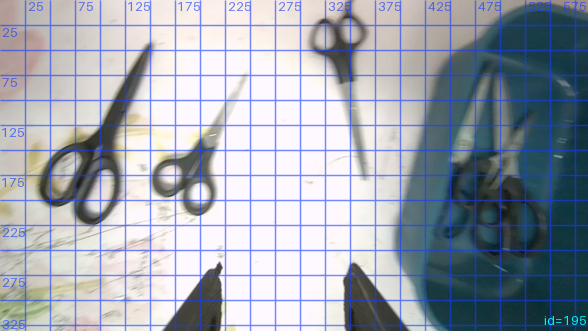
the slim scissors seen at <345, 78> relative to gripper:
6 cm to the right, 3 cm up and 18 cm forward.
